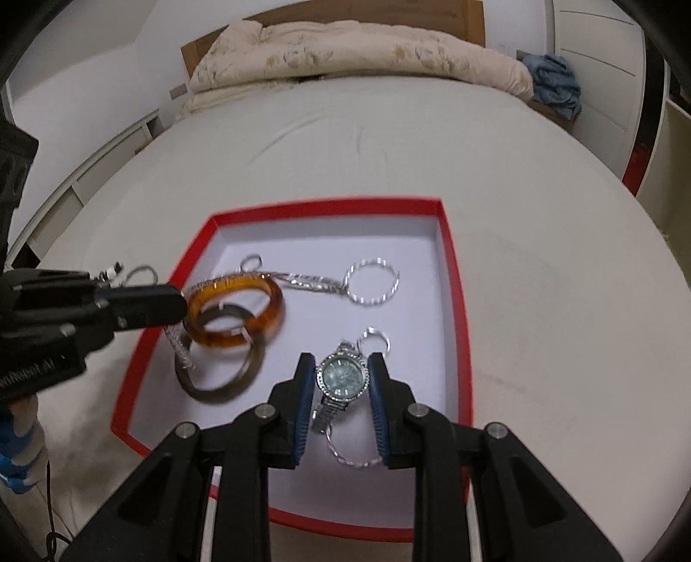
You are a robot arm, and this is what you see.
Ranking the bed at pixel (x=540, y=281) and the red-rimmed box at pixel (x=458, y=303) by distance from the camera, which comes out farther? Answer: Looks like the bed.
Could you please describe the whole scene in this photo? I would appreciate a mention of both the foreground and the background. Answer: A shallow box with a red rim and a white inside sits on a bed with a pale cover, holding several pieces of jewellery and accessories. Black gripper jaws reach in from the bottom of the view, and another black device is at the left edge. In the background there are patterned cream bedding, a wooden headboard and a bundle of blue fabric.
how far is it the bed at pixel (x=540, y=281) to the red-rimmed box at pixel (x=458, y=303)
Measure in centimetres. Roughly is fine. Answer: 11 centimeters
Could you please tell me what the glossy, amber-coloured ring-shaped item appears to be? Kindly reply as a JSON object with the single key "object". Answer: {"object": "bangle"}
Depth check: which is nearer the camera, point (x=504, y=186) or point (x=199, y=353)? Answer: point (x=199, y=353)
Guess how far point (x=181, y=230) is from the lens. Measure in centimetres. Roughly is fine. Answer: The camera is 29 centimeters from point (x=181, y=230).
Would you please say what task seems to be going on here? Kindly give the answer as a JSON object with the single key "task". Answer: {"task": "using a gripper to pick up or place a silver watch in a box of jewellery"}
